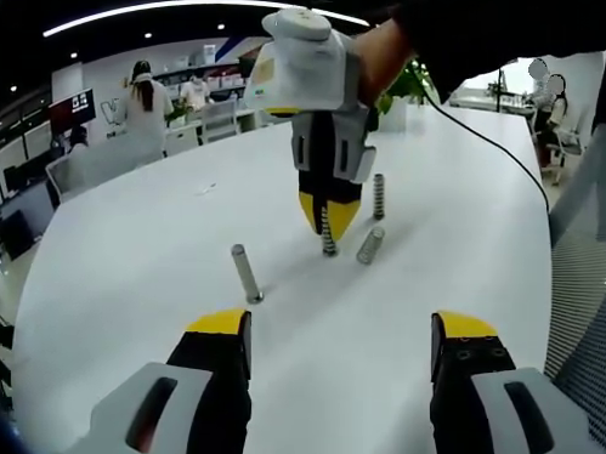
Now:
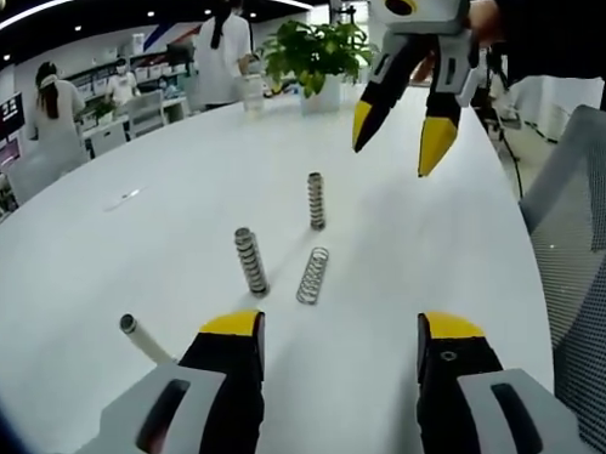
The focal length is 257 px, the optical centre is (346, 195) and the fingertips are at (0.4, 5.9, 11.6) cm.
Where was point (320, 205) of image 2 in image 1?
[381, 199]
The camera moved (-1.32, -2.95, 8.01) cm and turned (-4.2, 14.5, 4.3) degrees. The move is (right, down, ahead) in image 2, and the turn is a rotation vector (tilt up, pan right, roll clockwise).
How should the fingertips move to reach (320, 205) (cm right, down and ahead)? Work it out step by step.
Same point in image 1: (381, 199)
Lens distortion: small
Without the rotation = (381, 199) rotated by (4.2, -14.5, -4.3) degrees = (315, 180)
Parallax in y = 180 − 205 = -25 px
Pixels from centre = 180 − 195 = -15 px
Depth = (focal length × move down − pixels from centre × move ahead) / parallax = (257 × (-2.95) − (-15) × 8.01) / (-25) = (-758.15 − (-120.15)) / (-25) = -638 / (-25) = 25.5 cm
Right of the camera = (x − centre x) × depth / focal length = (320 − 346) × 25.5 / 257 = -2.6 cm
Down from the camera = (y − centre y) × depth / focal length = (205 − 195) × 25.5 / 257 = 1.0 cm
From the fingertips = (right, down, depth) − fingertips = (-2.6, 1.0, 25.5) − (0.4, 5.9, 11.6) = (-3.0, -4.9, 13.9) cm
Between the fingers? no
